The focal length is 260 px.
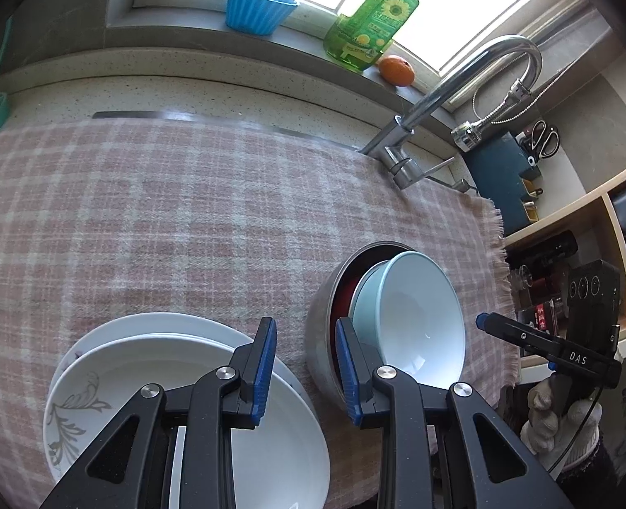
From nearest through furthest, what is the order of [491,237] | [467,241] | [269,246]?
[269,246], [467,241], [491,237]

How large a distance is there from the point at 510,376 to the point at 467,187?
0.432 m

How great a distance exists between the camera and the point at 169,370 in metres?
0.120

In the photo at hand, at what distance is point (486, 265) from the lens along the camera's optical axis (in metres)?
0.436

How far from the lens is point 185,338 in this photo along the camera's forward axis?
0.387ft

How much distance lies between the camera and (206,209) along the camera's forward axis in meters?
0.204

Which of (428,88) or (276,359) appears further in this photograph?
(428,88)

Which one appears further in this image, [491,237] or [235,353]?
[491,237]

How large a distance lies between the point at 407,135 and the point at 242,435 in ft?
1.239

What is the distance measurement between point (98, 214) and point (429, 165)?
60.2 cm

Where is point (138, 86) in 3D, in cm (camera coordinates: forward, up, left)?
(24.1, 24.6, 25.0)

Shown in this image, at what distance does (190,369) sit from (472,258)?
47.0cm

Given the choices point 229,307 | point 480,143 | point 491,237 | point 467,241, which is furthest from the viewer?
point 480,143

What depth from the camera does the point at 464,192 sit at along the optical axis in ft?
1.560

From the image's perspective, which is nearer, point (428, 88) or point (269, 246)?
point (269, 246)

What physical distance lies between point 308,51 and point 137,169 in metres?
0.317

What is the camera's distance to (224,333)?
0.502 ft

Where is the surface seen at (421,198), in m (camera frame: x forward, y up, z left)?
(0.385, 0.092, -0.179)

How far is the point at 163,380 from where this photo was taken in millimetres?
121

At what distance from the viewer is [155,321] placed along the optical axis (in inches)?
5.24

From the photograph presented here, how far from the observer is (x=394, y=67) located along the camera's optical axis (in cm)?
36.9

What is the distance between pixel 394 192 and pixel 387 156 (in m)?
0.054

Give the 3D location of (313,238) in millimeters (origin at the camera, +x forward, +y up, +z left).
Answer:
(245, 15, -1)
